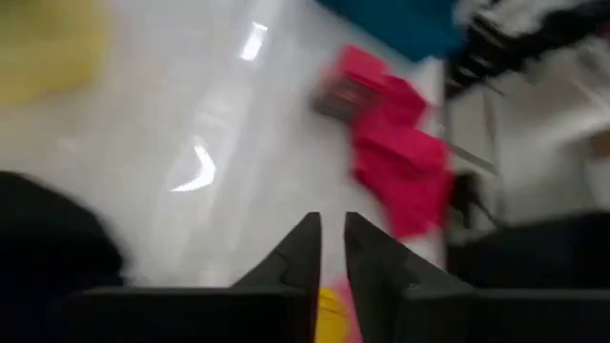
Input: In image terms, is the red cloth near (400, 157) left of the end effector? Yes or no?
Output: No
